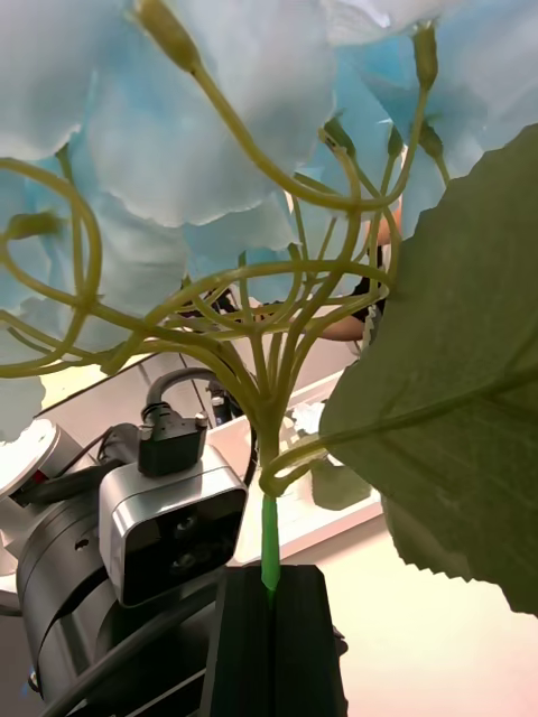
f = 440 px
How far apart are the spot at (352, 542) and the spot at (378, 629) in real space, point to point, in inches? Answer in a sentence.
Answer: The 3D distance between the spot at (352, 542) and the spot at (378, 629) comes to 5.0 inches.
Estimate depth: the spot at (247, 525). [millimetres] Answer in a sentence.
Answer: The depth of the spot at (247, 525) is 666 millimetres.
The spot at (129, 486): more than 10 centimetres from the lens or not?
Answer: Yes.
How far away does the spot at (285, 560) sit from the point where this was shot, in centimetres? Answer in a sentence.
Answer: The distance between the lens and the spot at (285, 560) is 58.3 centimetres.
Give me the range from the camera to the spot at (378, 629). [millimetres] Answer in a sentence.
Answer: The spot at (378, 629) appears at a camera distance of 450 millimetres.
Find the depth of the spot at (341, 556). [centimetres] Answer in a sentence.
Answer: The distance from the camera to the spot at (341, 556) is 55.9 centimetres.
